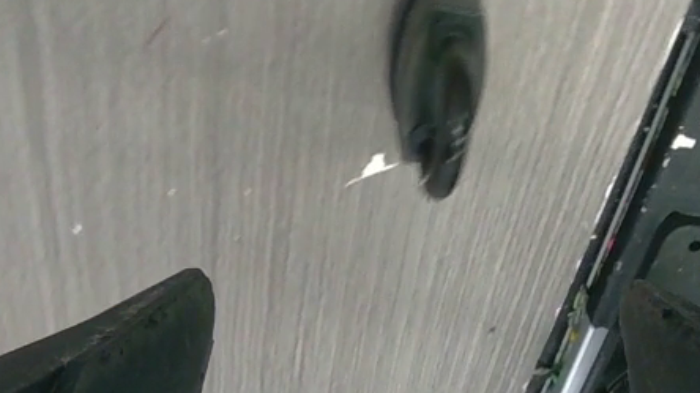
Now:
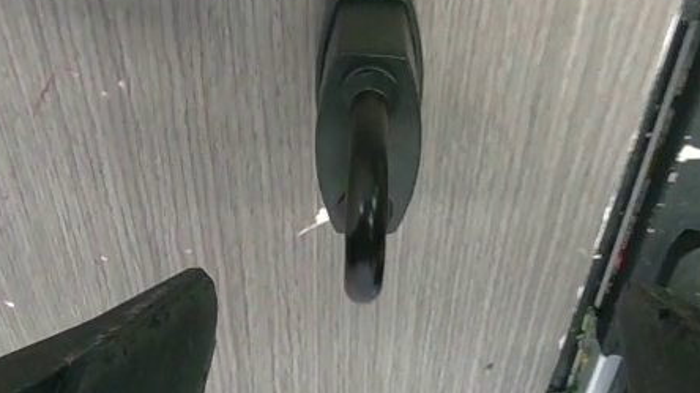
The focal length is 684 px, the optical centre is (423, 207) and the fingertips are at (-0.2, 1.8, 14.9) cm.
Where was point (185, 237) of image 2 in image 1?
[247, 178]
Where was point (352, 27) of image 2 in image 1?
out of view
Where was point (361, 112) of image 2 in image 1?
[453, 52]
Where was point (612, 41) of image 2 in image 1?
[628, 38]
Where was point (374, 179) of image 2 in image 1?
[463, 105]
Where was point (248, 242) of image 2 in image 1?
[301, 188]
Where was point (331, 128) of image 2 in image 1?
[421, 67]
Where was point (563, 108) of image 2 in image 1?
[583, 91]
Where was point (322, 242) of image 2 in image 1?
[366, 193]
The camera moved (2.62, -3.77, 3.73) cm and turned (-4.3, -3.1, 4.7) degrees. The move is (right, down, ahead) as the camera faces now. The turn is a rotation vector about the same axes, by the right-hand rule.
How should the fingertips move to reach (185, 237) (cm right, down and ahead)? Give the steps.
Match in image 1: (247, 178)
Lens distortion: small
With the camera's turn undone = (247, 178) rotated by (4.3, 3.1, -4.7) degrees = (281, 140)
Shift in y = 140 - 237 = -97 px
Pixels from centre = 140 - 207 = -67 px
Depth = (focal length * move down - pixels from centre * move ahead) / shift = (684 * (-3.77) - (-67) * 3.73) / (-97) = (-2578.68 - (-249.91)) / (-97) = -2328.77 / (-97) = 24.0 cm
Right of the camera = (x - centre x) * depth / focal length = (185 - 423) * 24.0 / 684 = -8.4 cm
Down from the camera = (y - centre y) * depth / focal length = (237 - 207) * 24.0 / 684 = 1.1 cm
Offset = (right, down, depth) - fingertips = (-8.4, 1.1, 24.0) - (-0.2, 1.8, 14.9) = (-8.2, -0.7, 9.1) cm
Is that point where the fingertips would close? no
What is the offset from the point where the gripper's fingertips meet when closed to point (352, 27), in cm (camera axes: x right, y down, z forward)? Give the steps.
Match in image 1: out of view, so can't triangulate
Depth: about 16.2 cm
Right of the camera = (x - centre x) * depth / focal length = (352 - 423) * 16.2 / 684 = -1.7 cm
Down from the camera = (y - centre y) * depth / focal length = (27 - 207) * 16.2 / 684 = -4.3 cm
Offset = (right, down, depth) - fingertips = (-1.7, -4.3, 16.2) - (-0.2, 1.8, 14.9) = (-1.5, -6.1, 1.3) cm
Is that point where the fingertips would close? no
